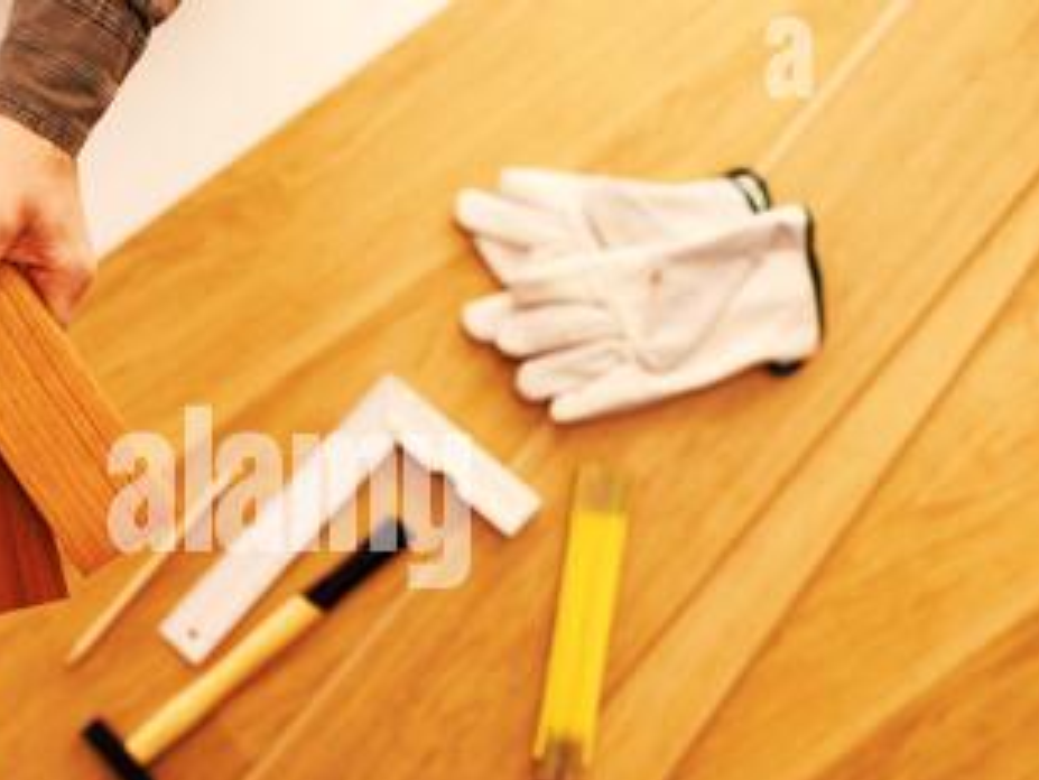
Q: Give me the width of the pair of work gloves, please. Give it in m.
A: About 0.16 meters.
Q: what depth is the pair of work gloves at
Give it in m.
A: About 1.31 meters.
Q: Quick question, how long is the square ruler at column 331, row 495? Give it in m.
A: About 0.26 meters.
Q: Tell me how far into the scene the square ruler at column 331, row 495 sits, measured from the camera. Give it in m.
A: About 1.27 meters.
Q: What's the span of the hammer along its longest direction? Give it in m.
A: About 0.27 meters.
